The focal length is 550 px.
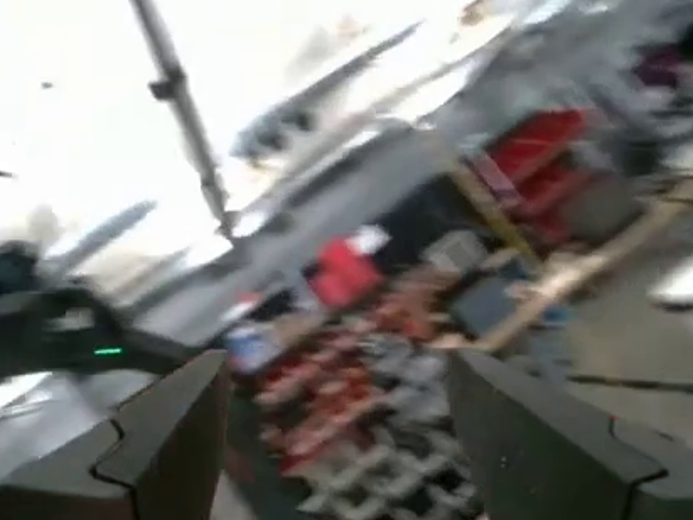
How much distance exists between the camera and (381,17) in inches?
172.91

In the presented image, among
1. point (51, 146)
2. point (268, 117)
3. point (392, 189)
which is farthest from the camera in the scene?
point (392, 189)

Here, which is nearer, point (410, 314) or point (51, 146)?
point (410, 314)

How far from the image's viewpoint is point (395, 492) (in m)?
2.249

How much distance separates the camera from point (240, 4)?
11.604 ft

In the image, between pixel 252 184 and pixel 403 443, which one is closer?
pixel 403 443

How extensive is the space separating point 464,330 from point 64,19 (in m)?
2.499

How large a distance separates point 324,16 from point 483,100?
1.730m

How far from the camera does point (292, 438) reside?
236.2cm

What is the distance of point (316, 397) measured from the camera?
239.5cm

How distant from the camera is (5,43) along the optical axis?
2.555 m

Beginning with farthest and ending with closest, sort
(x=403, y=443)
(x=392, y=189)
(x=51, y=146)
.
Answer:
(x=392, y=189)
(x=51, y=146)
(x=403, y=443)

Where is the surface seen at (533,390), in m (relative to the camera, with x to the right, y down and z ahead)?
(0.028, 0.020, 0.085)

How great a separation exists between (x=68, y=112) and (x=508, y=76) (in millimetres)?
3736

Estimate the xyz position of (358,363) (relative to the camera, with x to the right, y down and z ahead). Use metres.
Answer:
(0.045, 0.452, 2.378)

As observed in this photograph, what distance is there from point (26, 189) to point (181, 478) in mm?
3724

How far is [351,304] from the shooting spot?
2428 millimetres

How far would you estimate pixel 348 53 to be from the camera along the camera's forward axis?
14.537 ft

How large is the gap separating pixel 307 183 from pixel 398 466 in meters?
3.035

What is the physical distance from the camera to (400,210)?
4849 millimetres

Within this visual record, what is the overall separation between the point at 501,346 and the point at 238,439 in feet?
6.026

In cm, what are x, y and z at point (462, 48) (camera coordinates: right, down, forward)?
(99.3, -183.7, 493.8)

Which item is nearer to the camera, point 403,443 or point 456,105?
point 403,443
